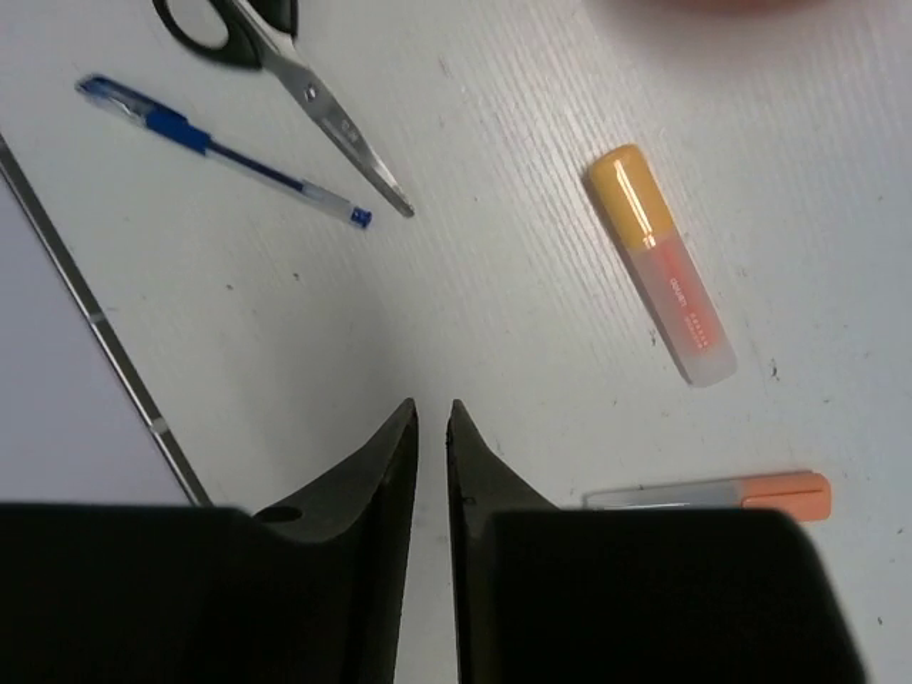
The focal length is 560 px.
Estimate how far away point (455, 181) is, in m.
0.26
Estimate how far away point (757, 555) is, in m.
0.03
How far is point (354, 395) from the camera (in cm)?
28.5
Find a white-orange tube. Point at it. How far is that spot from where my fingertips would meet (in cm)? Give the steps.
Where the fingertips would meet: at (432, 412), depth ≈ 14.9 cm
White-orange tube: at (711, 493), depth ≈ 27.7 cm
Ahead = object depth - fingertip depth = 27.7 - 14.9 = 12.8 cm
Right of the fingertips ≈ 13.4 cm
Down from the fingertips ≈ 5.5 cm
Straight-line distance = sqrt(ahead^2 + right^2 + down^2) = sqrt(12.8^2 + 13.4^2 + 5.5^2) = 19.3 cm
